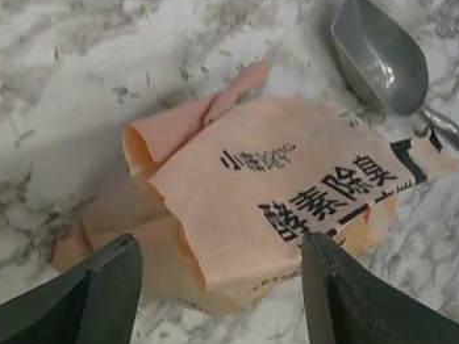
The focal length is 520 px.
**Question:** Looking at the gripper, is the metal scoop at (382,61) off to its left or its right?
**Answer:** right

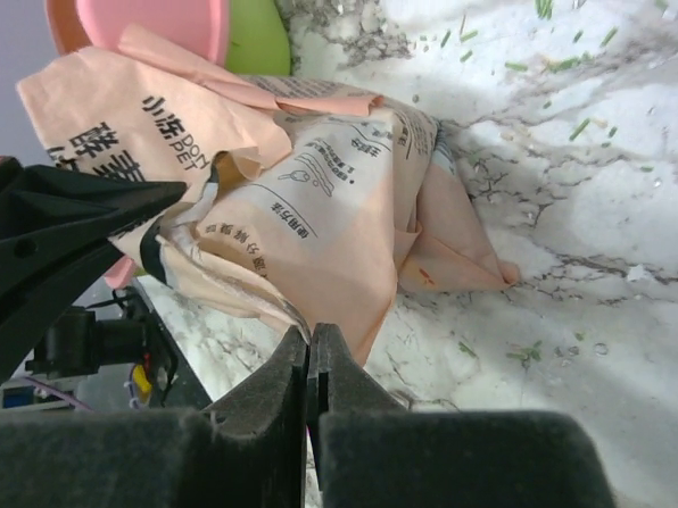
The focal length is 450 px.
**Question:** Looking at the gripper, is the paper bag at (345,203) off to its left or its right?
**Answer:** right

